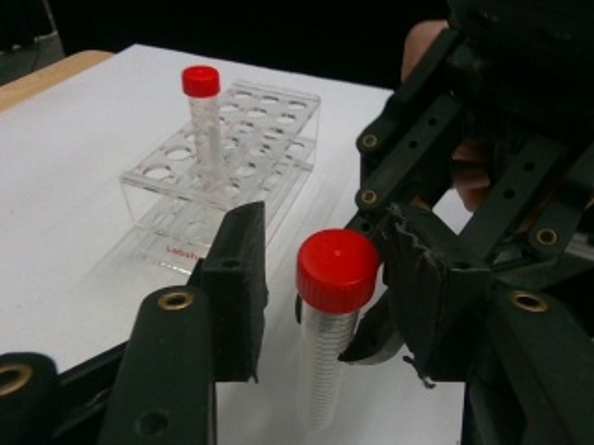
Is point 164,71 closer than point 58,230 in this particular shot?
No

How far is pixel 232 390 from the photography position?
220mm

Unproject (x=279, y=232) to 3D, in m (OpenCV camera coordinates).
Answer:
(-0.014, 0.008, 0.314)

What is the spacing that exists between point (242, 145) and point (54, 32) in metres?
2.668

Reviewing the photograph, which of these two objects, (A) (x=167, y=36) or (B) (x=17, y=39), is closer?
(A) (x=167, y=36)

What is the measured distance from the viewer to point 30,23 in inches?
84.44

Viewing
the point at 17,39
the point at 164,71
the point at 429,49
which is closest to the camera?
the point at 429,49

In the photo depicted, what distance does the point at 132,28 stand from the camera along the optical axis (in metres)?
1.185

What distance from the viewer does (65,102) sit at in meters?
0.455

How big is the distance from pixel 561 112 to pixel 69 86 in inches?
20.91

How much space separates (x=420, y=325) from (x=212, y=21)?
112.3cm

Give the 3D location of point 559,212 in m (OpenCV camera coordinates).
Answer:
(0.073, -0.003, 0.113)

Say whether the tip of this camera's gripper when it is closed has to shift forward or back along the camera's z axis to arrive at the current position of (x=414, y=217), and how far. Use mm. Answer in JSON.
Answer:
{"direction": "back", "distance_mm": 24}

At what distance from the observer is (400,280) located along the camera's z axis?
96 millimetres

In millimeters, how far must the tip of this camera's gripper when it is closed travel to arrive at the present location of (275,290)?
164

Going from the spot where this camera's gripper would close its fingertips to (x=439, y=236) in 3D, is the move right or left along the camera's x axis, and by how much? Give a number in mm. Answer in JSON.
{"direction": "right", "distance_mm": 21}

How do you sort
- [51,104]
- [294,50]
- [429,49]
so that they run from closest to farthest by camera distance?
1. [429,49]
2. [51,104]
3. [294,50]

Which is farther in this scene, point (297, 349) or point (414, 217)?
point (297, 349)

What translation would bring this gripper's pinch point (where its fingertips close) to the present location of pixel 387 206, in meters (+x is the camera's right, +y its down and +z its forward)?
(0.024, -0.013, 0.027)

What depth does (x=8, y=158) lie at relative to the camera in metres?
0.371

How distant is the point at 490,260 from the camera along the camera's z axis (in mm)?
116

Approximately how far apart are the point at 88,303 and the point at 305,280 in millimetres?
212

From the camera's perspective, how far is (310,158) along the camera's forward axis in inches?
15.27

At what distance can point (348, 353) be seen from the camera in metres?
0.121

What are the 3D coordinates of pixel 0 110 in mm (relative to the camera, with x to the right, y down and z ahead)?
(-355, -135, 473)

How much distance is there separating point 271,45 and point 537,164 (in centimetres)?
97.4

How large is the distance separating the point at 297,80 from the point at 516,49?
424mm
